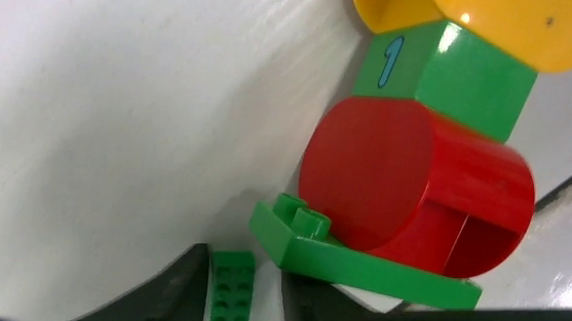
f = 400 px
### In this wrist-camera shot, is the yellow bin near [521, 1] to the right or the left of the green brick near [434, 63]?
Right

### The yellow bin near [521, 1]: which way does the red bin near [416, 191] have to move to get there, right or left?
Right

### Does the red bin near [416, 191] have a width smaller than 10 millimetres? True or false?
False

